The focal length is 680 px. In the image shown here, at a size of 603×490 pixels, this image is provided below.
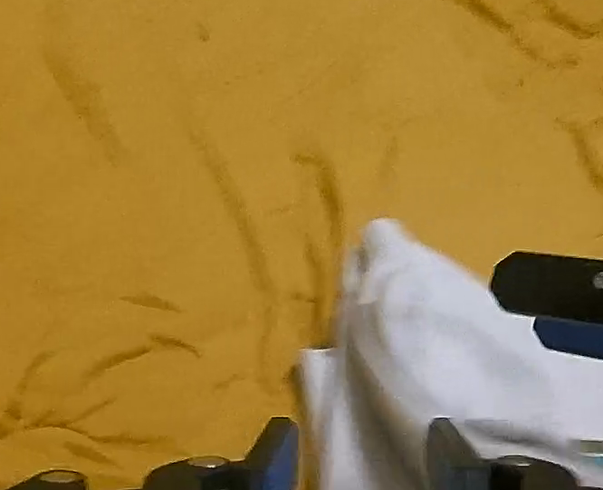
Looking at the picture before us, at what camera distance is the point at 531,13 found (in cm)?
102.9

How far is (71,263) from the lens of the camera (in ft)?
0.947

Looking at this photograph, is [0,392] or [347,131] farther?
[347,131]

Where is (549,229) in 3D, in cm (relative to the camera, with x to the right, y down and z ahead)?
(19.8, -1.3, 51.5)

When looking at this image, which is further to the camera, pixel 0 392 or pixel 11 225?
pixel 11 225

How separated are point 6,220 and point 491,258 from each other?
307 millimetres

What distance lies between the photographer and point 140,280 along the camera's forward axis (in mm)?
301

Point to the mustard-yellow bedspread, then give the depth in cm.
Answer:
[47, 103], 35.0 cm

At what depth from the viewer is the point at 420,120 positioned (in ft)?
1.787

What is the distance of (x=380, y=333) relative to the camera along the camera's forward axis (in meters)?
0.311

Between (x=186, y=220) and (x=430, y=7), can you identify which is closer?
(x=186, y=220)

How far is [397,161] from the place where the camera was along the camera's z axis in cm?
47.8

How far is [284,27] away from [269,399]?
36.2 cm

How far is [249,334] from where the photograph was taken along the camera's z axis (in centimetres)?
31.0

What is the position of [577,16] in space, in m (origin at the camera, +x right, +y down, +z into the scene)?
(0.486, -0.417, 1.089)

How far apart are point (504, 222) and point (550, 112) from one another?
0.291 meters

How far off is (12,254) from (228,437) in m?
0.123

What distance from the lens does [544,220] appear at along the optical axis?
0.524m
